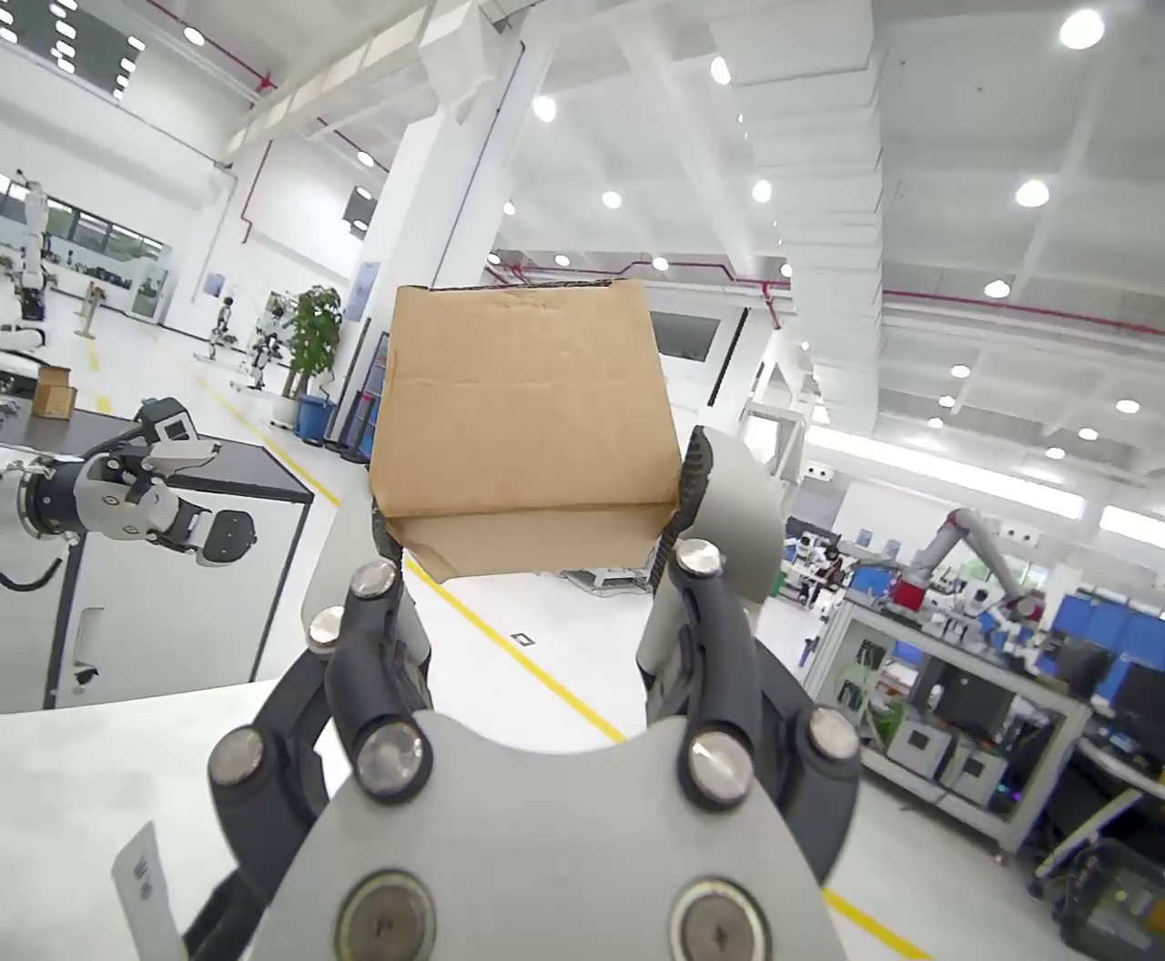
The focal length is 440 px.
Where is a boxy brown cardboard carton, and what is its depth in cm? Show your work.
Pixel: (528, 445)
Endpoints: (376, 435), (673, 426)
Apparent size = √((673 - 376)² + (435 - 426)²) = 297 px
Actual size ≈ 7.7 cm
Depth = focal length × actual size / apparent size = 440 × 7.7 / 297 = 11.4 cm
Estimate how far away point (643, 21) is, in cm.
312.7
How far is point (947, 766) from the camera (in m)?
2.170
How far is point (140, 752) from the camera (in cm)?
51.3
